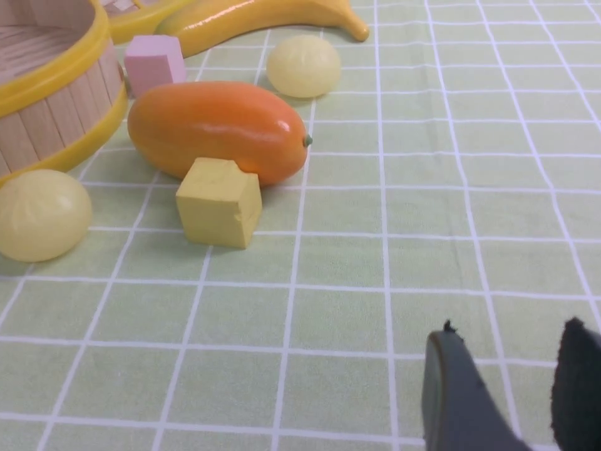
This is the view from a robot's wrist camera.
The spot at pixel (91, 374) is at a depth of 10.1 in.
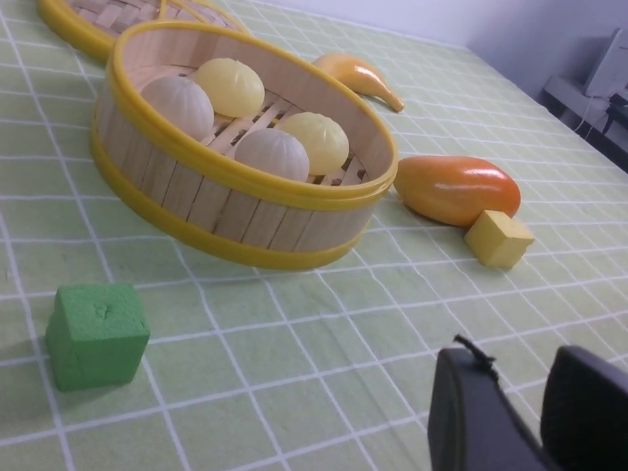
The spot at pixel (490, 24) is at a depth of 44.1 in.
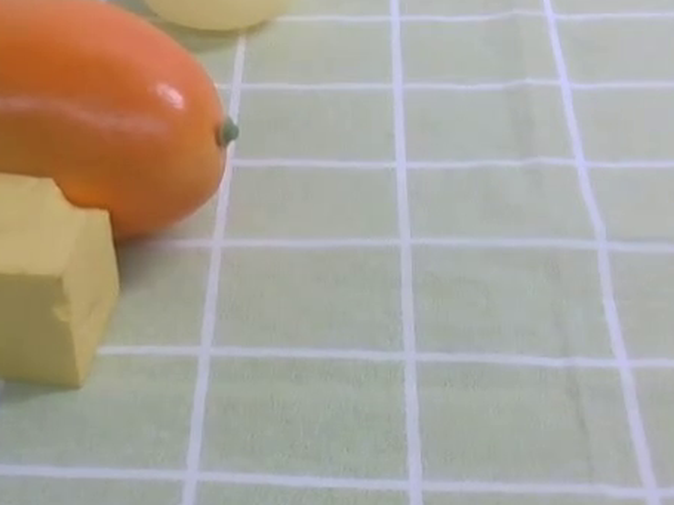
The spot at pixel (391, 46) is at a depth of 16.7 in.
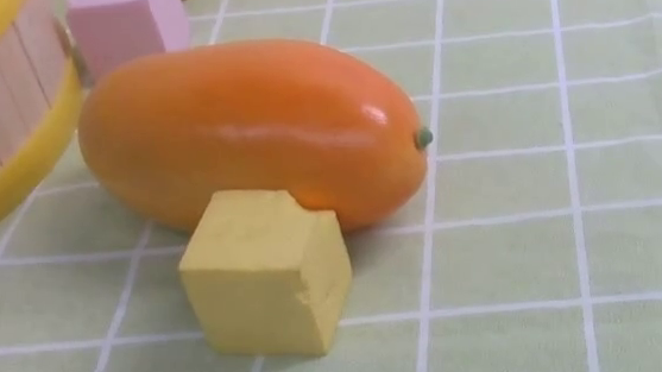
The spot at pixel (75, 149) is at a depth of 16.7 in.
